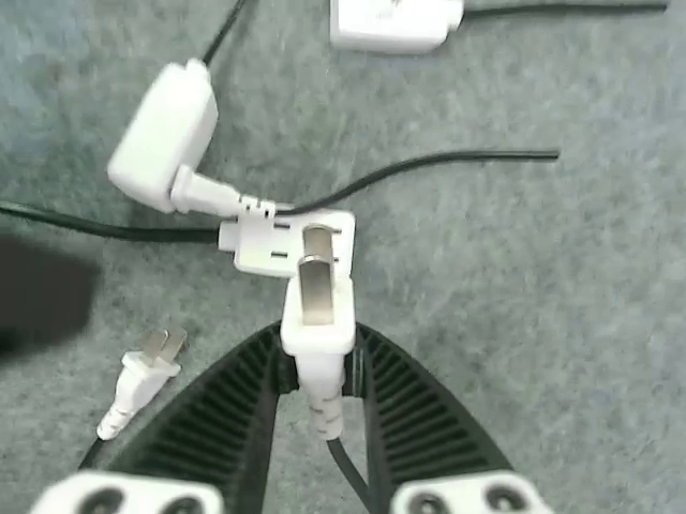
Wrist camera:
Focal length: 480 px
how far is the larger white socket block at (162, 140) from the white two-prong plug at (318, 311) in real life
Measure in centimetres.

10.9 cm.

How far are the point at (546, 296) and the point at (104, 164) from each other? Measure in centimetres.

21.9 cm.

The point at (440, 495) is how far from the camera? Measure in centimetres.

7.1 cm.

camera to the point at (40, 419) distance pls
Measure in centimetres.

20.0 cm.

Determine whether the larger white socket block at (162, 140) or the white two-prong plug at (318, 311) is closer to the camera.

The white two-prong plug.

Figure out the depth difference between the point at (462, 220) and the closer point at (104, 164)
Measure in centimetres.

4.2 cm.

